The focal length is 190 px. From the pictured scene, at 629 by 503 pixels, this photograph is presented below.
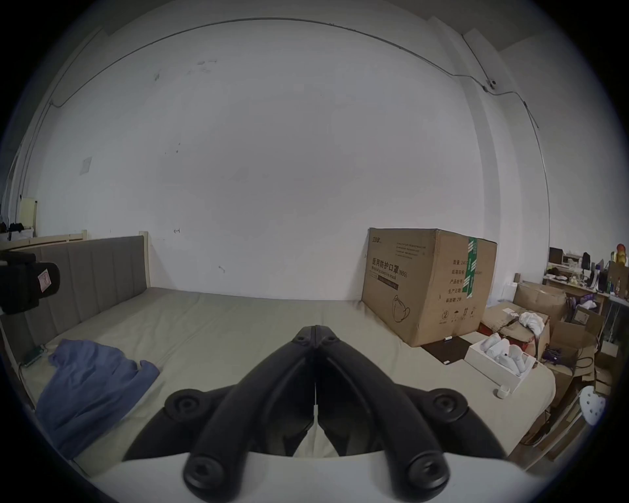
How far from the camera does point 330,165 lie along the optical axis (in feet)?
3.642

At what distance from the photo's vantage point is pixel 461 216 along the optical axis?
4.231 ft

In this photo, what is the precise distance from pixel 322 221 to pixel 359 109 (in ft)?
2.964

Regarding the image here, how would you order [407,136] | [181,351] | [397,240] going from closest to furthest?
[181,351] < [397,240] < [407,136]

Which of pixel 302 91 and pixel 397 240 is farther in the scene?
pixel 302 91

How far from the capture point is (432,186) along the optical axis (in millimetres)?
1225

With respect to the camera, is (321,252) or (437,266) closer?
(437,266)

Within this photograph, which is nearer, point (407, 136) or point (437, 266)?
point (437, 266)

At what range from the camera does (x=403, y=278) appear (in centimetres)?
79.6

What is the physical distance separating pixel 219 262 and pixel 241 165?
24.22 inches

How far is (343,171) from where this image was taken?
3.699ft

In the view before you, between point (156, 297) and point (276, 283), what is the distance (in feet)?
2.511

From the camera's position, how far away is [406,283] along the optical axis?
76.9 centimetres

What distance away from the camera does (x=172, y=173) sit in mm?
934

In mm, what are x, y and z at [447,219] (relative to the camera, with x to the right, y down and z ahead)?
(1106, -267, 1272)

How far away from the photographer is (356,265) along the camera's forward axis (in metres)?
1.211

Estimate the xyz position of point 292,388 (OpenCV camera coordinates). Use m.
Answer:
(-0.009, 0.058, 0.065)

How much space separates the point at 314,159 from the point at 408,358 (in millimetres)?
1167

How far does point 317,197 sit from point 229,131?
74.9 cm

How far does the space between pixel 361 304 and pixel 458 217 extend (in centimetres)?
115.0

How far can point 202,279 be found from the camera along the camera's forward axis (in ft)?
3.440

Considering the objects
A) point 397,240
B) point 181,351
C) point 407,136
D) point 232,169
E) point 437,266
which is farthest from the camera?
point 407,136

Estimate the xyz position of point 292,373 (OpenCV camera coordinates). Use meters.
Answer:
(-0.009, 0.051, 0.067)
